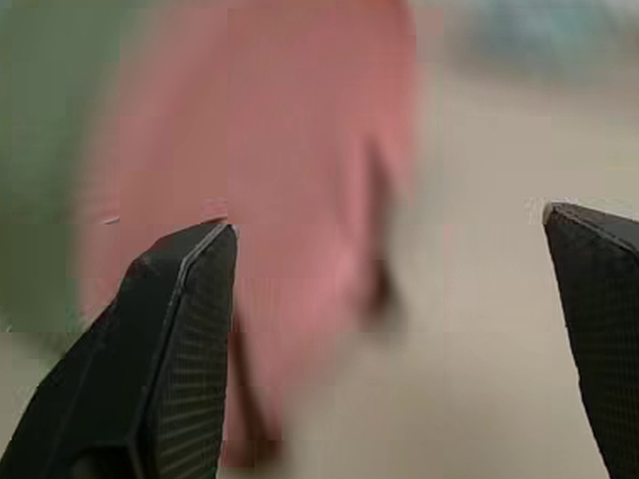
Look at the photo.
<question>farther from camera: the spot at pixel (167, 474) or the spot at pixel (555, 243)?</question>
<answer>spot at pixel (555, 243)</answer>
<question>Give me the depth of the spot at pixel (585, 336). Give it in cm. Digits only.</question>
<answer>8.8</answer>
<question>How far apart are the spot at pixel (614, 252) and the spot at pixel (139, 349) in real space, point to point? Give it in cm. Digits only.</question>
<answer>5.4</answer>
<question>What's the distance from my viewpoint to the spot at pixel (230, 238)? Give it in cm. Digits only.</question>
<answer>9.7</answer>
<question>What is the distance between the camera and the spot at pixel (139, 349)? Give it in cm. Digits only.</question>
<answer>6.7</answer>
